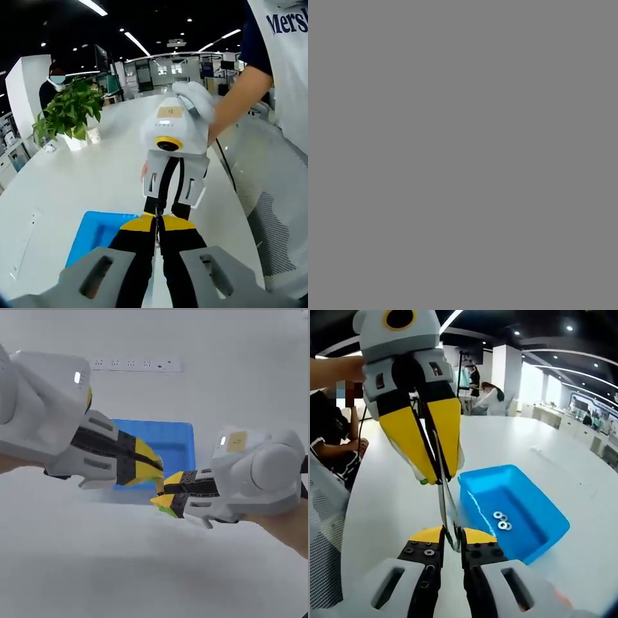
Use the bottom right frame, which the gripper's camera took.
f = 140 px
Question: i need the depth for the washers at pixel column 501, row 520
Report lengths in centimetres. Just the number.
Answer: 20.1

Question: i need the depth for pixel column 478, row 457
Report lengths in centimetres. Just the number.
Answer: 37.7

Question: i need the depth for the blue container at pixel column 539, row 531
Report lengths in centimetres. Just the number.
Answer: 18.3

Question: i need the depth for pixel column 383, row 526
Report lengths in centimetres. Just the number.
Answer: 17.2

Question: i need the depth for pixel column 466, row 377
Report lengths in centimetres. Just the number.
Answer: 164.8

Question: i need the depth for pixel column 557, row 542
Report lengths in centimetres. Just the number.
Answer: 16.4

